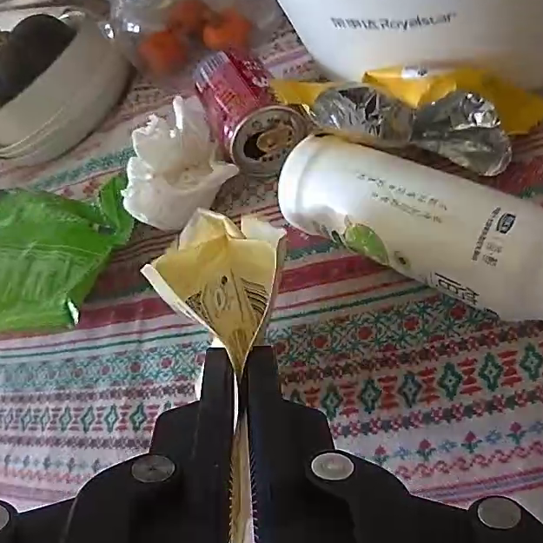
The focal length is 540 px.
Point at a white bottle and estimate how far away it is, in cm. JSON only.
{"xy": [494, 252], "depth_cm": 18.0}
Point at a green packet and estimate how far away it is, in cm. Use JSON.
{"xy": [26, 252], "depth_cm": 30.6}
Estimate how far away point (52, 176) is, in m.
0.456
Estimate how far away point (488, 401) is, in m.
0.190
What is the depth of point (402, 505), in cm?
6.7
